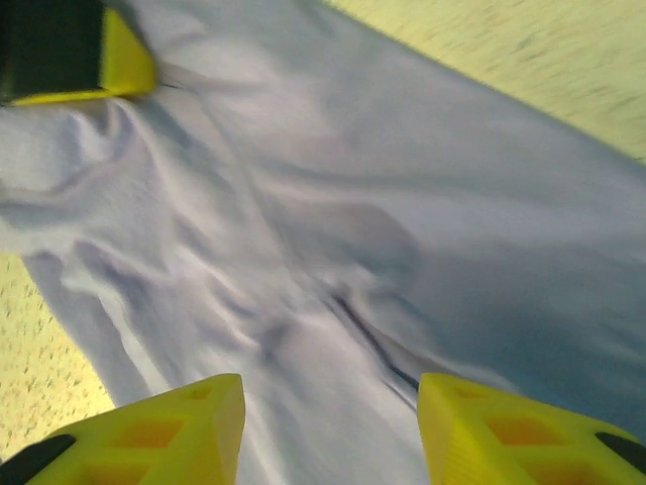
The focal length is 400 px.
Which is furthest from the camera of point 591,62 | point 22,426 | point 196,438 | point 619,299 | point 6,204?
point 6,204

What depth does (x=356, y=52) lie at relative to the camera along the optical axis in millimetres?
223

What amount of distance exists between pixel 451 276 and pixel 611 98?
0.11m

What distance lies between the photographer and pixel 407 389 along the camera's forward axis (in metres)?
0.17

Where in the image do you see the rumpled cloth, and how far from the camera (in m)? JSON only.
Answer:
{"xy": [353, 202], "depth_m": 0.197}

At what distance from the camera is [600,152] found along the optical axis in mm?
175

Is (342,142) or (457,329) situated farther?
(342,142)

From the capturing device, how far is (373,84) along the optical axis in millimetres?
213

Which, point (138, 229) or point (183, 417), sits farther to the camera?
point (138, 229)

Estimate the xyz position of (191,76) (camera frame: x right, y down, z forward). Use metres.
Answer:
(-0.086, -0.110, 0.254)

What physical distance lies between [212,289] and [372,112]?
4.96 inches

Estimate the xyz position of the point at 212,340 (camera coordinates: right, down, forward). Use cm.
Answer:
(-5.8, 4.8, 20.4)

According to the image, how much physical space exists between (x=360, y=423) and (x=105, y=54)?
0.20 m

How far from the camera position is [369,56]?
22.0cm

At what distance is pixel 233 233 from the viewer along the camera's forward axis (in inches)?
8.34

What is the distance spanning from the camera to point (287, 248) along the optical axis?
0.20 m

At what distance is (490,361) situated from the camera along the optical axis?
6.50 inches
